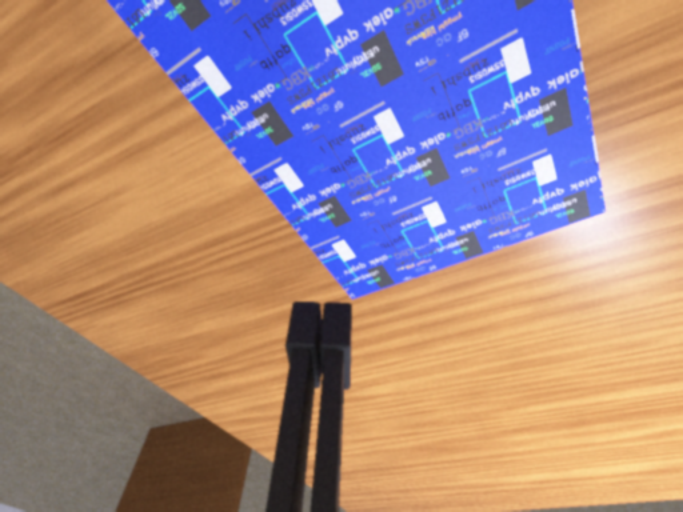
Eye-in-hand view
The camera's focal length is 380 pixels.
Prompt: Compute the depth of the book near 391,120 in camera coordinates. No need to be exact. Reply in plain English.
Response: By my estimate, the book near 391,120 is 17cm from the camera.

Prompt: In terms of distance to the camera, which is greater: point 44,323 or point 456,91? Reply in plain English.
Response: Of point 44,323 and point 456,91, the more remote from the camera is point 44,323.

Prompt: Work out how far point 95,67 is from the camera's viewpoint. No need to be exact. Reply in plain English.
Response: From the lens, point 95,67 is about 20cm away.

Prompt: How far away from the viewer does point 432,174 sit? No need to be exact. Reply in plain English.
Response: In this image, the depth of point 432,174 is roughly 19cm.

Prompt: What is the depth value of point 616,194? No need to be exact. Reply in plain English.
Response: The depth of point 616,194 is 23cm.

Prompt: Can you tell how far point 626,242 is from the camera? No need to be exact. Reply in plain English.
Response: Point 626,242 has a depth from the camera of 25cm.

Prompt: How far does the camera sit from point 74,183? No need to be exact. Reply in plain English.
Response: Point 74,183 is at a depth of 24cm.

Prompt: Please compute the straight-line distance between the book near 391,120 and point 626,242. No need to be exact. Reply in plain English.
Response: The distance separating the book near 391,120 and point 626,242 is roughly 19cm.

